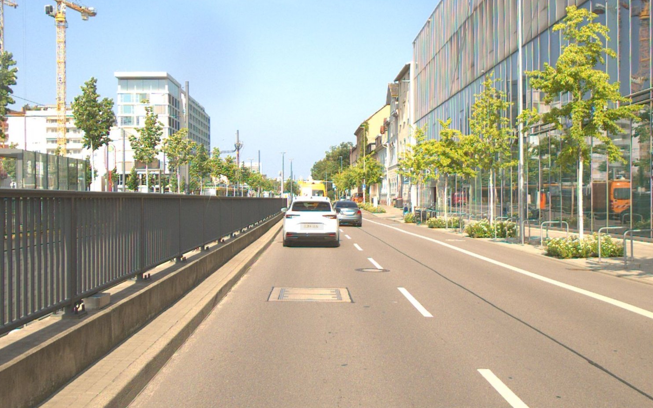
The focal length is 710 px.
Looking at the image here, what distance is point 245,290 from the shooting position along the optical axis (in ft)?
38.4

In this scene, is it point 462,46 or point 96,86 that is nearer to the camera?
point 96,86

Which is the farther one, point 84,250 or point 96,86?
point 96,86

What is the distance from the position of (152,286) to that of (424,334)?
3112mm

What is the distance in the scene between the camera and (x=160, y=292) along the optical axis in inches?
330

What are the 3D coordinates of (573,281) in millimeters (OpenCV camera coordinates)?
(4793, 1423, 13849)

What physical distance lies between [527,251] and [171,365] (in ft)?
54.9

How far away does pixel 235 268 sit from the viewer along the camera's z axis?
1386 cm

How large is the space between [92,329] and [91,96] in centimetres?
2536

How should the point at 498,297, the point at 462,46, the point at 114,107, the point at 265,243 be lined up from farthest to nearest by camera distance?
the point at 462,46 > the point at 114,107 > the point at 265,243 > the point at 498,297

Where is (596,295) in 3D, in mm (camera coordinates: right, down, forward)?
(4318, 1396, 11434)

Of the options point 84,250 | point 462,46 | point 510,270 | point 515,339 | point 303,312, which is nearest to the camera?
point 84,250

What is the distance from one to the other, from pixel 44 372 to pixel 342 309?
18.0 ft

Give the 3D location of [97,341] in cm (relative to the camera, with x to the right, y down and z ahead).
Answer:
(-190, 109, 593)

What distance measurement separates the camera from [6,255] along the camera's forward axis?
15.2 feet

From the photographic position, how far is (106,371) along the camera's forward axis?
5575 millimetres

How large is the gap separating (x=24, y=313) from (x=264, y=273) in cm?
956

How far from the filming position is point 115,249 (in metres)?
7.18

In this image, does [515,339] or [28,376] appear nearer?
[28,376]

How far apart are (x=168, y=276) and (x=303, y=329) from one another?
192cm

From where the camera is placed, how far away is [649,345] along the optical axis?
25.7 feet

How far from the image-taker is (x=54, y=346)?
4.93 metres

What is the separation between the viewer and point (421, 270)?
15.2 meters
